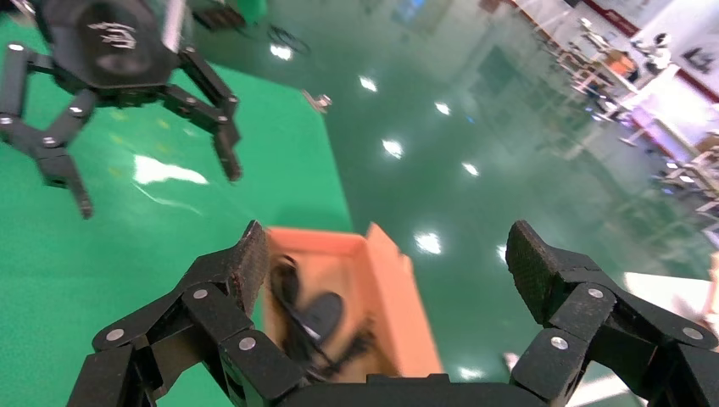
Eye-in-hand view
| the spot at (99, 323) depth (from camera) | 0.458 m |
